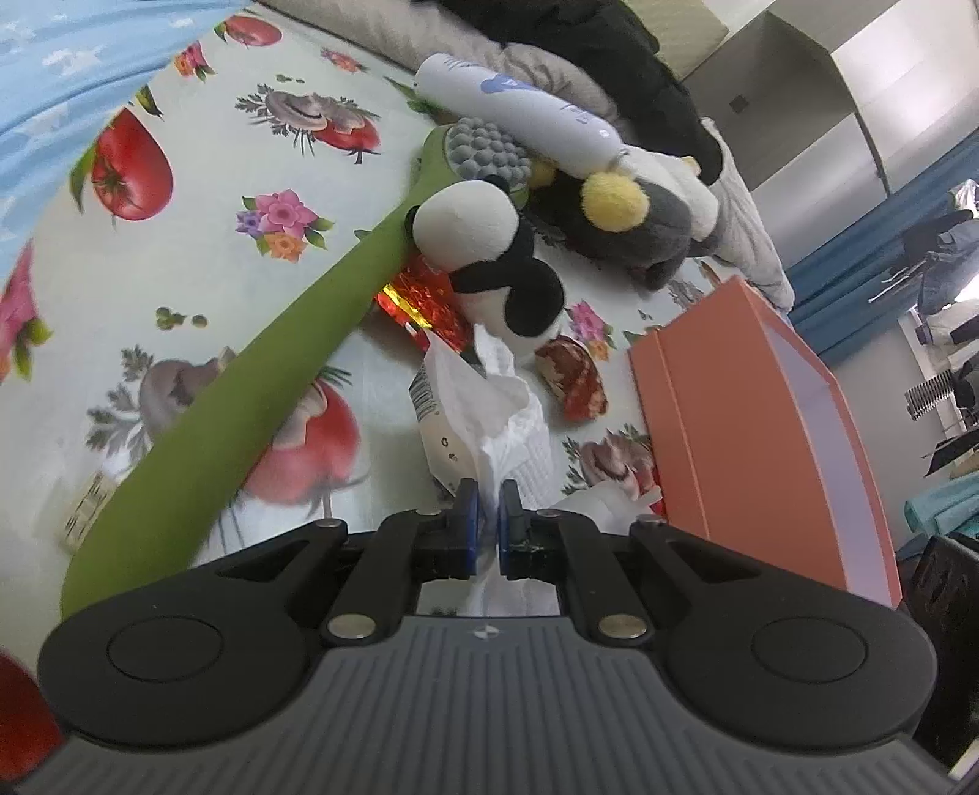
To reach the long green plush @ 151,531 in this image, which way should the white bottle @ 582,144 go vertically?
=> Down
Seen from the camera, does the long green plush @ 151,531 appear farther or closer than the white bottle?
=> Closer
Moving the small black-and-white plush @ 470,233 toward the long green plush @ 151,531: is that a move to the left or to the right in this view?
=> Left
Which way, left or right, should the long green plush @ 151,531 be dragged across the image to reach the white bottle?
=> Right
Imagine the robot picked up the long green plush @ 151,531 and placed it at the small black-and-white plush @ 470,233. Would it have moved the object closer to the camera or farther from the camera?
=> Farther
